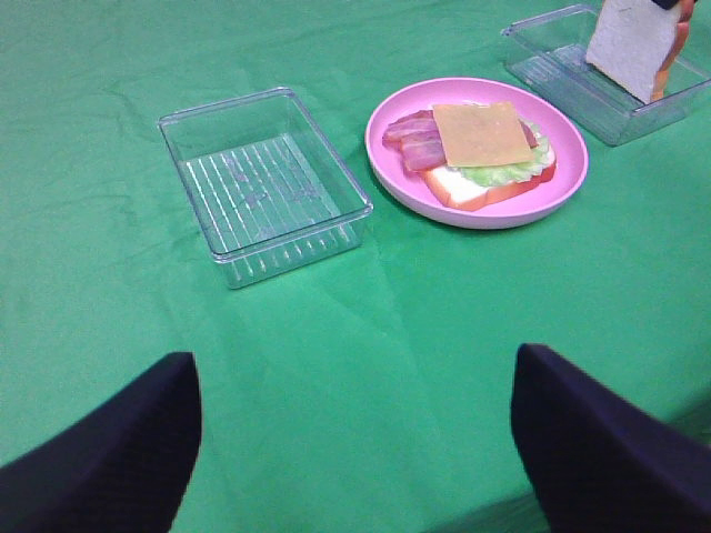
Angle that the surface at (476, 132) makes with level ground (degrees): 3
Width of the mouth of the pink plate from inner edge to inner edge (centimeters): 20
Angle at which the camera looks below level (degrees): 51
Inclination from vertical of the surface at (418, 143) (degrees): 76
